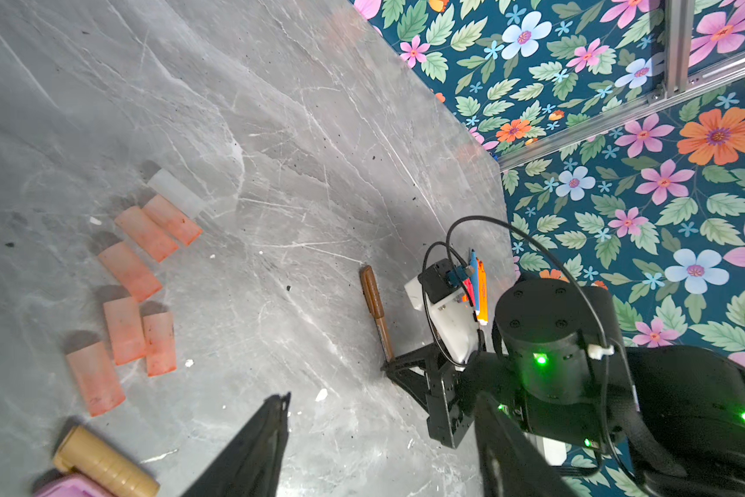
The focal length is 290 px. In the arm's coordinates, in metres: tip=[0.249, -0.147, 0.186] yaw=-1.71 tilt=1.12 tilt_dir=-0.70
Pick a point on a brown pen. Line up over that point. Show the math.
Brown pen: pixel (369, 278)
Where the gripper would land: (191, 397)
Offset right in the picture ≈ 0.159 m
Offset up in the picture ≈ 0.112 m
Picture right, in the arm's axes = (cos(yaw), sin(yaw)) = (cos(-1.71), sin(-1.71)) = (-0.139, -0.990)
Picture up, in the arm's axes = (-sin(yaw), cos(yaw)) = (0.990, -0.139)
Move = offset right × picture right + offset up × picture up = 0.159 × (-0.139, -0.990) + 0.112 × (0.990, -0.139) = (0.089, -0.173) m
Goal = tip + move = (0.249, -0.147) + (0.089, -0.173) = (0.338, -0.320) m
Distance to move = √(0.089² + (-0.173)²) = 0.195 m
Lined up already (within 0.02 m)? 0.195 ≥ 0.02, so no
